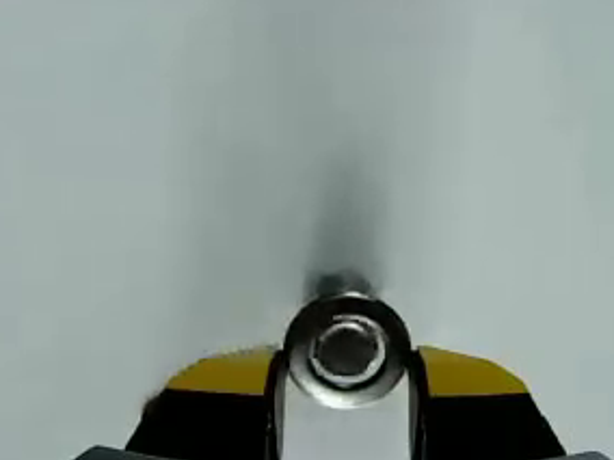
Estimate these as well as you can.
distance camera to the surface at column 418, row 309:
7.8 in.
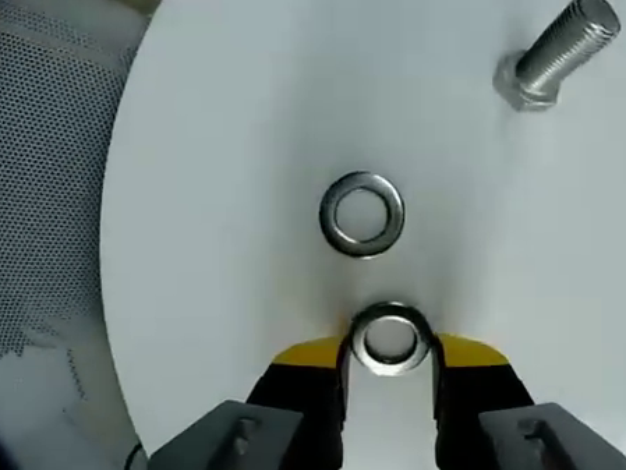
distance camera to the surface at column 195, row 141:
5.7 in.
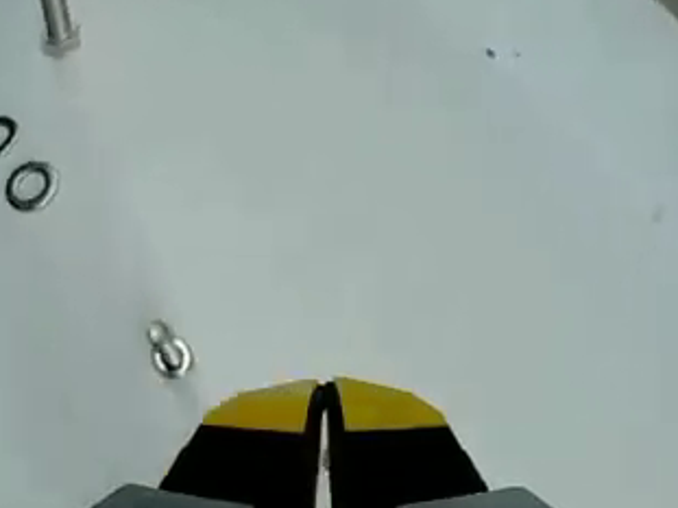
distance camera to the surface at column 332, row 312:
10.3 in.
